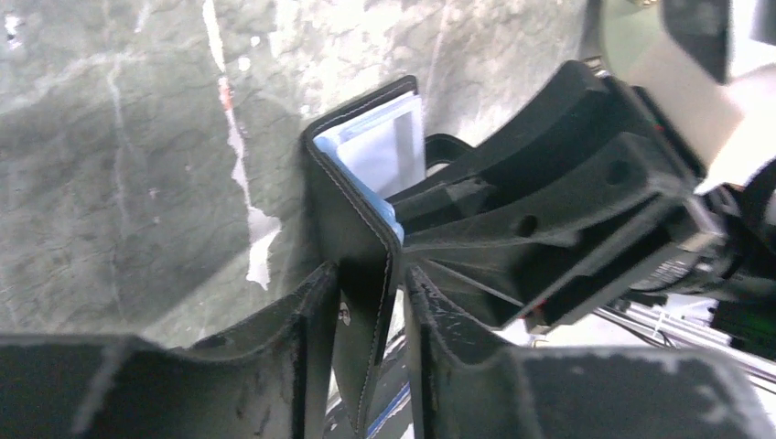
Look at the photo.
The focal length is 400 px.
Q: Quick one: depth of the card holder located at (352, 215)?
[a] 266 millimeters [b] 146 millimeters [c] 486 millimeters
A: b
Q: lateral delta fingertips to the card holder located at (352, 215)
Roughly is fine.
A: 7 millimeters to the left.
